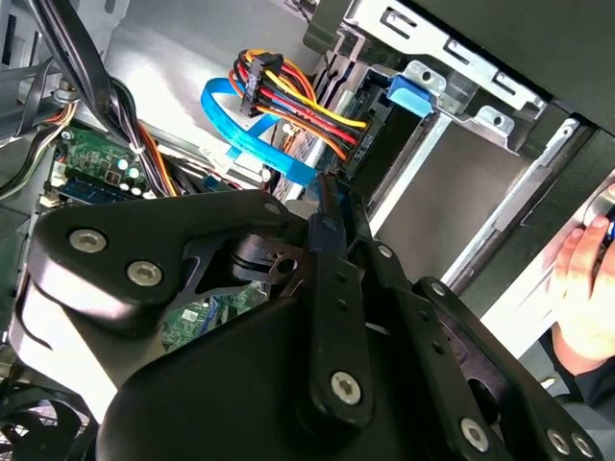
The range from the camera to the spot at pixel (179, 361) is 66 millimetres.
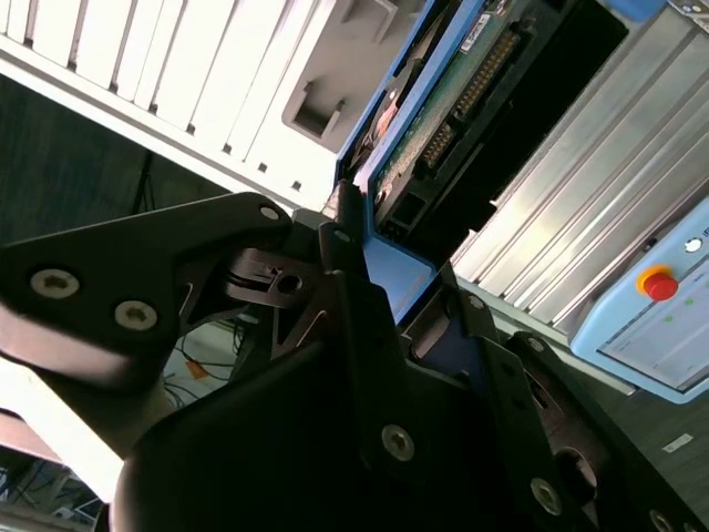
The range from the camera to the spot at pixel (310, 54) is 394 millimetres.
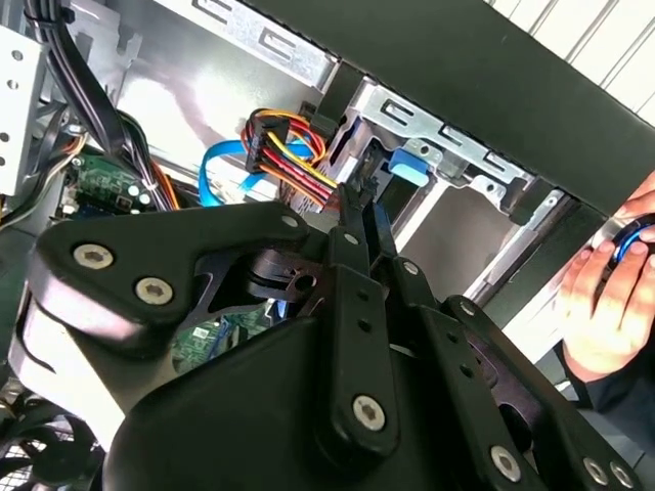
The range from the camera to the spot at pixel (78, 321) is 69 millimetres.
